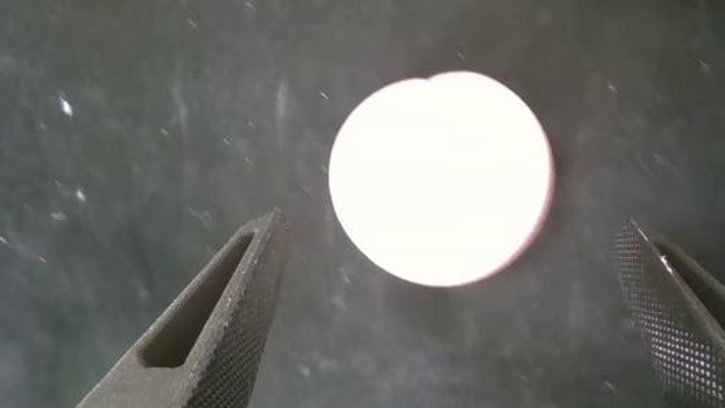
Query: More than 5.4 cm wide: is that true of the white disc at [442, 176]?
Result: yes
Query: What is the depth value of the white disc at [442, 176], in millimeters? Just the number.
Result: 132
